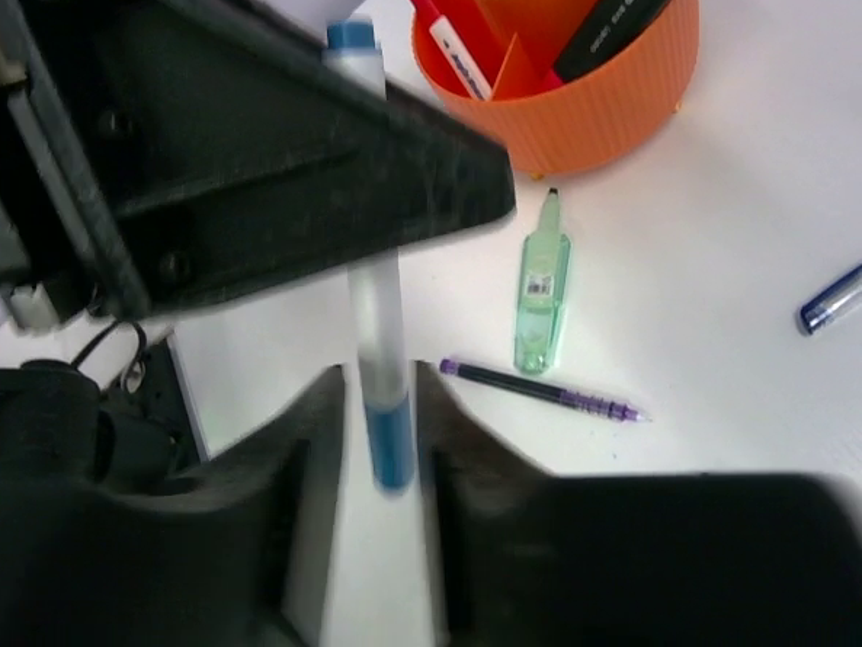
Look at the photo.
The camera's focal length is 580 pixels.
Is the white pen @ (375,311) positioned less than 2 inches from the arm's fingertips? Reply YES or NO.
YES
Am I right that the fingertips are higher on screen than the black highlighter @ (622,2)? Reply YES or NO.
NO
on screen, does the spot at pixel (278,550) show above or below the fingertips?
below
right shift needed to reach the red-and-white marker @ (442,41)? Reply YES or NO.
YES
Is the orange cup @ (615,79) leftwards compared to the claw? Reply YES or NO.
NO
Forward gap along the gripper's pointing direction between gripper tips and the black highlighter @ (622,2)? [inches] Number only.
7.1
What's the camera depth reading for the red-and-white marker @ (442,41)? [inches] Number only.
12.9
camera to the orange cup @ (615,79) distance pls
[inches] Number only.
10.5
